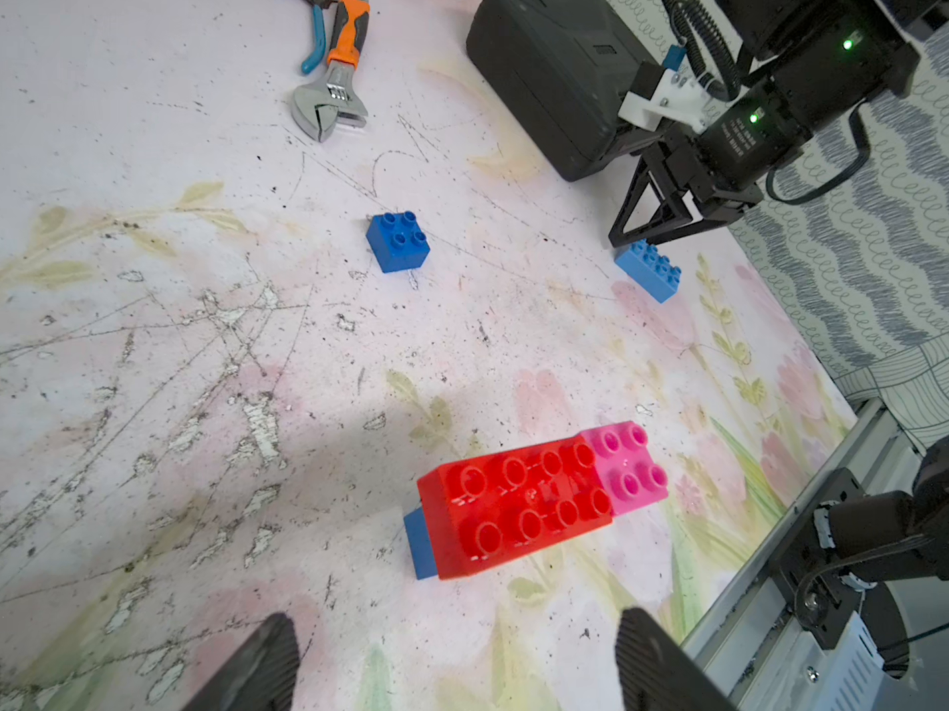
Hey, is the pink brick @ (625,464) at most 20 cm away from the gripper's fingertips if you measure in a straight line?

Yes

Which way, right or left, must a person slide the loose blue square lego brick @ (397,241) in this image to put it in line with the gripper?

right

In this image, which way should the gripper move vertically to get farther from the loose blue square lego brick @ (397,241)? Answer up or down.

down

gripper needs to avoid the red brick @ (512,507) — move left or right?

left

Down or up in the picture: which way must the red brick @ (512,507) go to end up at the loose blue square lego brick @ (397,241)?

up

With respect to the camera, is the red brick @ (512,507) moved farther or closer when it's brought to the loose blue square lego brick @ (397,241)?

farther

